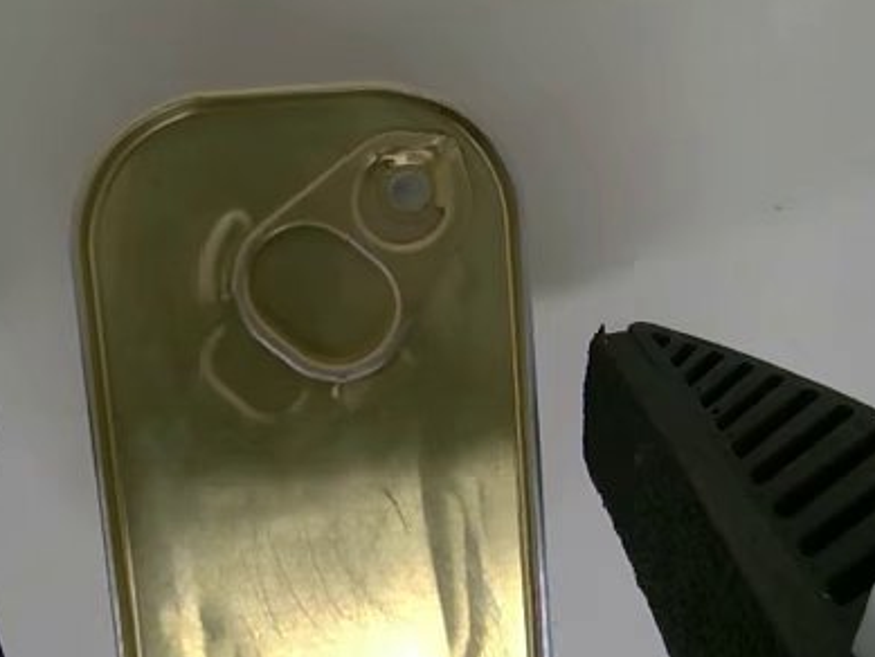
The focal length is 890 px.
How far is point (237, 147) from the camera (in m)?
0.108
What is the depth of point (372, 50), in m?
0.153
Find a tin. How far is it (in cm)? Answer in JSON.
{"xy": [327, 592], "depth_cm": 11.6}
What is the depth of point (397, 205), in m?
0.109
